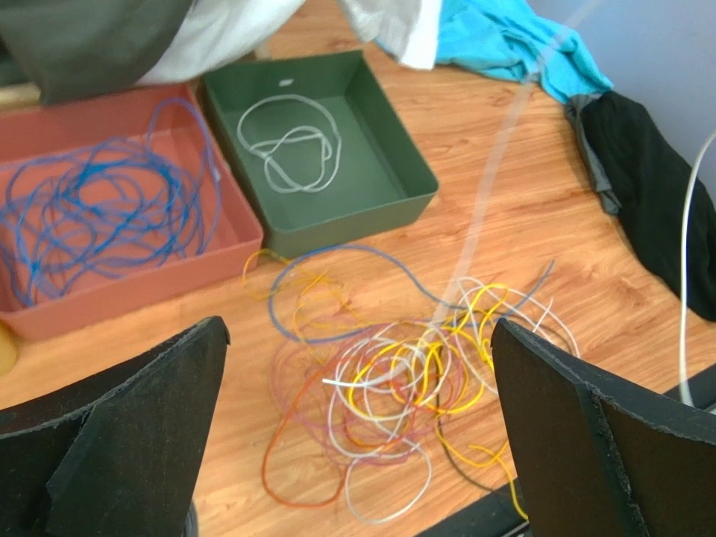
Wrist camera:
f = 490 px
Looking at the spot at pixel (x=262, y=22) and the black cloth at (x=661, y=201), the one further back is the black cloth at (x=661, y=201).
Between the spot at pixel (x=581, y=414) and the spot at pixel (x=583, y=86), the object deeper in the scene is the spot at pixel (x=583, y=86).
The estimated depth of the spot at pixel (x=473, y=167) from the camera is 24 inches.
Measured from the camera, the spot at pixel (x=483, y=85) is 27 inches away.
